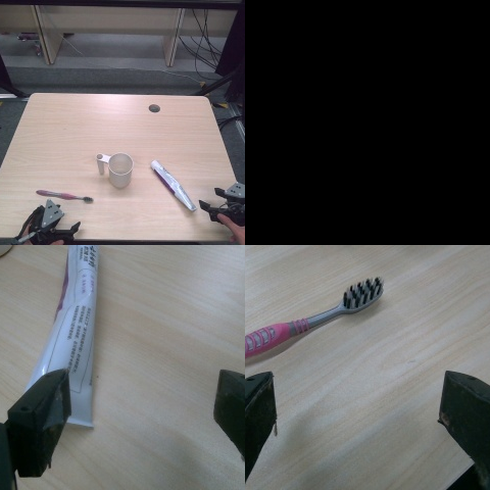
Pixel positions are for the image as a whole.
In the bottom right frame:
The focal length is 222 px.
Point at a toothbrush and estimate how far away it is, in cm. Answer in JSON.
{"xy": [263, 339], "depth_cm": 13.3}
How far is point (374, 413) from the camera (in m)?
0.12
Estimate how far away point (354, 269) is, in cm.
17.2
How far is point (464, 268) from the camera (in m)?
0.17
